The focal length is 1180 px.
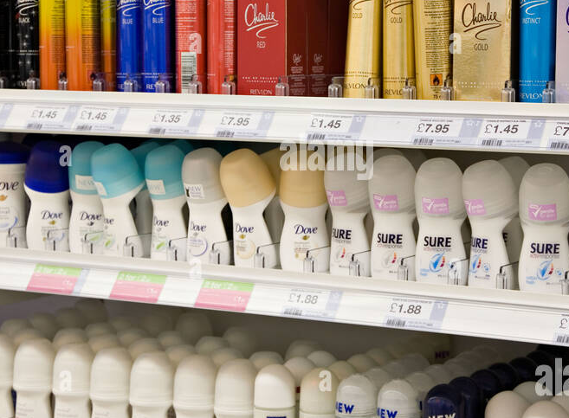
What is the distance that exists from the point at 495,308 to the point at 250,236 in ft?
1.52

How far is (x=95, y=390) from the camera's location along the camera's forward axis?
213cm

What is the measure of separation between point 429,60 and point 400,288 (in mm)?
363

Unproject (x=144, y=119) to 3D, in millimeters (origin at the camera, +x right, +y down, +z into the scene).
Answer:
(-239, -152, 2030)

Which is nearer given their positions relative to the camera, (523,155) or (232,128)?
(232,128)

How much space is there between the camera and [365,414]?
6.37 ft

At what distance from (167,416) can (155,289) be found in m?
0.26

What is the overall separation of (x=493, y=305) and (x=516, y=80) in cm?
35

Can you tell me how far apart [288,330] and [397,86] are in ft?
2.70

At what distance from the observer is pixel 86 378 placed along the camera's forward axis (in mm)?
2164

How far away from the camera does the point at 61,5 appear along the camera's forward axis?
215 cm

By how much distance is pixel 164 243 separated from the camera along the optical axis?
212 cm

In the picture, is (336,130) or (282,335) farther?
(282,335)

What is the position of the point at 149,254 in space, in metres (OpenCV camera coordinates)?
(-0.25, 0.08, 2.19)

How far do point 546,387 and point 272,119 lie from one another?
643 millimetres

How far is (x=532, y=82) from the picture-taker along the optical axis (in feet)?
5.80

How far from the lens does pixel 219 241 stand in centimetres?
209

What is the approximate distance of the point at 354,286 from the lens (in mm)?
1907

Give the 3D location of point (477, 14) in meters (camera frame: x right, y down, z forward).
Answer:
(0.30, -0.30, 1.80)

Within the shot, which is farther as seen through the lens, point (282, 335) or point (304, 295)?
point (282, 335)

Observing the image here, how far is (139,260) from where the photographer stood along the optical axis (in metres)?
2.09
